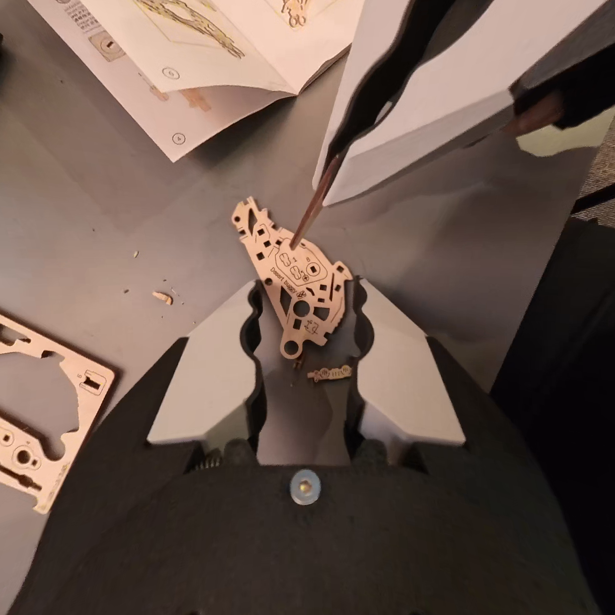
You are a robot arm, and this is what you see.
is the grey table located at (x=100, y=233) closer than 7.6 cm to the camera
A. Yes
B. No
B

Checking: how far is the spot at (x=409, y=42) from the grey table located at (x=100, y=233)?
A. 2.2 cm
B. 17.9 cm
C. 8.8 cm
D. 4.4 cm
B

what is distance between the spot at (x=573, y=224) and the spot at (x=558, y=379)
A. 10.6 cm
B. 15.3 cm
A

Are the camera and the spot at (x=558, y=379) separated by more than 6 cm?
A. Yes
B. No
A

